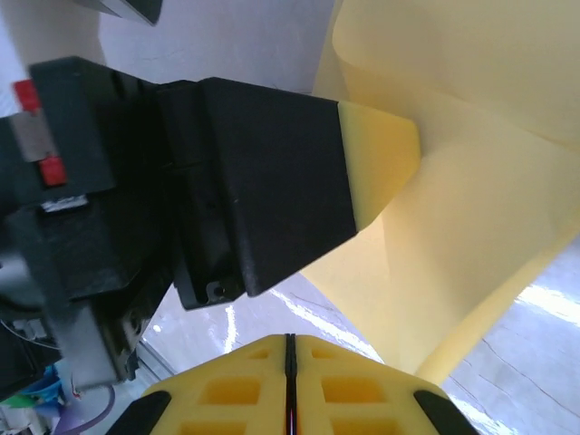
[request] Need the left-right offset of the yellow paper at column 423, row 281 wrt the fingertips. Measure in m. No need to be exact.
[reply] right by 0.05
[request] 0.02 metres forward along the gripper axis — would that still leave it short of the yellow paper at column 423, row 281?
[reply] Yes.
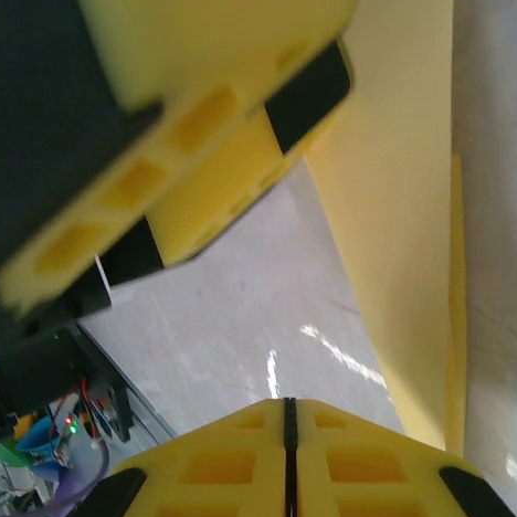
[request] Need the left-right offset of the yellow paper at column 379, row 165 wrt the fingertips. Measure in m. No need to be exact.
[reply] right by 0.02
[request] 0.02 metres forward along the gripper axis — would that still leave it short of the yellow paper at column 379, row 165?
[reply] Yes.
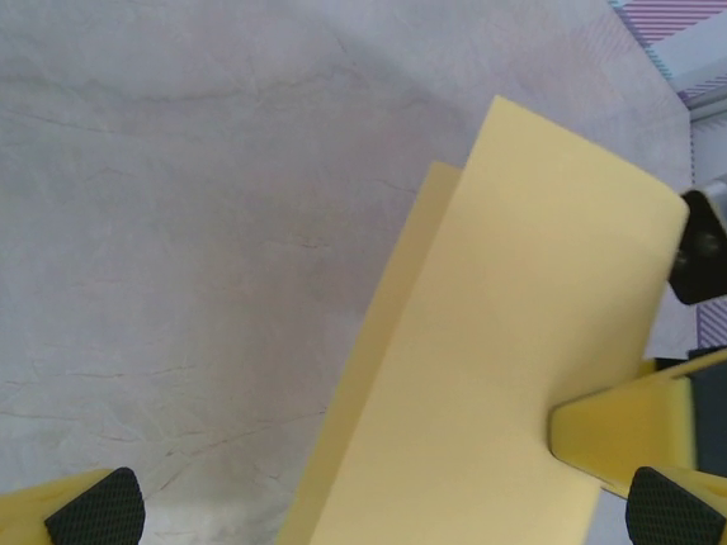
[request] Need the left-right offset of the yellow paper at column 449, row 507 wrt the fingertips. Measure in m. No need to be exact.
[reply] right by 0.02
[request] 0.056 metres forward along the gripper axis — would that still leave it short of the yellow paper at column 449, row 507?
[reply] No.
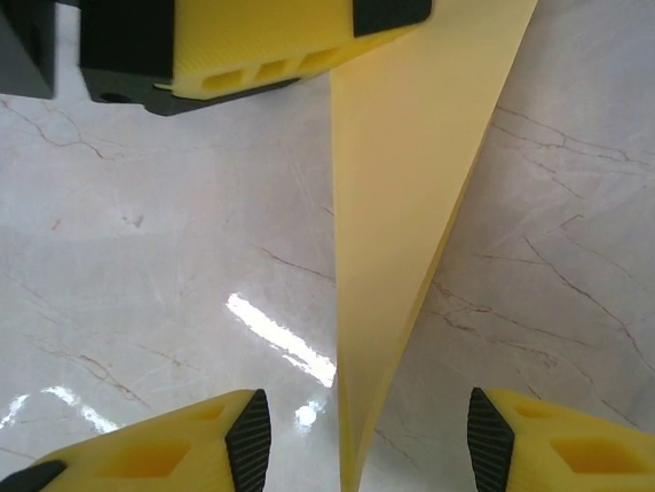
[request] Need the left-right offset of the yellow paper at column 416, row 100 wrt the fingertips. Measure in m. No need to be exact.
[reply] right by 0.01
[request] 0.03 metres forward along the gripper axis — would that still leave it short of the yellow paper at column 416, row 100?
[reply] Yes.
